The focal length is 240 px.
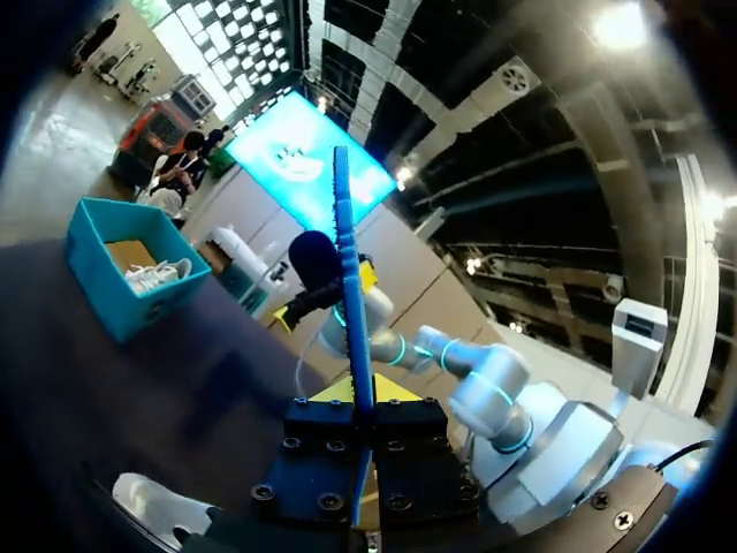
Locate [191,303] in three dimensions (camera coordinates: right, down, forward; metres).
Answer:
(-0.552, 0.067, 0.627)

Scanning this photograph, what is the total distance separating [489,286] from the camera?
7.37 meters

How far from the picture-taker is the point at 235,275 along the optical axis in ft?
5.89

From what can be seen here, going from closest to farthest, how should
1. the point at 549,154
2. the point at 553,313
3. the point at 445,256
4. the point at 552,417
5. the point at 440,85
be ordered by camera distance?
the point at 552,417
the point at 549,154
the point at 440,85
the point at 553,313
the point at 445,256

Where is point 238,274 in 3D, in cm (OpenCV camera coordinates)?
(-104.1, -6.3, 180.4)

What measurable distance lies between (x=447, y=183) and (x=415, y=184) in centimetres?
127.8

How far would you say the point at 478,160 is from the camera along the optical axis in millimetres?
4961

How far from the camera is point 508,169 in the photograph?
173.47 inches

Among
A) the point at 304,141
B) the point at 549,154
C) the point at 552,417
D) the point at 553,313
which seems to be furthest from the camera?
the point at 553,313

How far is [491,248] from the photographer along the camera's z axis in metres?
6.74

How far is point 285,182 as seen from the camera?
1.39m

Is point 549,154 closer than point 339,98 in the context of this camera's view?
Yes

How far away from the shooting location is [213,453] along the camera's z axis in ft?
1.01

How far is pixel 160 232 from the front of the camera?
55.6 cm

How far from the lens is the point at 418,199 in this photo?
770.9 cm

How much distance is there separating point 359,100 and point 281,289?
20.856ft

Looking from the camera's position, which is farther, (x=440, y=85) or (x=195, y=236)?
(x=440, y=85)

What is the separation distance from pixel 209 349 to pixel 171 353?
14.6 centimetres

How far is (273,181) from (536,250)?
6246 millimetres

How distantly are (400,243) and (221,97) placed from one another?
679.5 cm

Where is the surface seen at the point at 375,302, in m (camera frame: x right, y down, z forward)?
(0.021, 0.043, 0.526)

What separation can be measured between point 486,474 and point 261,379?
71.9 cm

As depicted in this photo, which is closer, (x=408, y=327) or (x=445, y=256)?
(x=408, y=327)
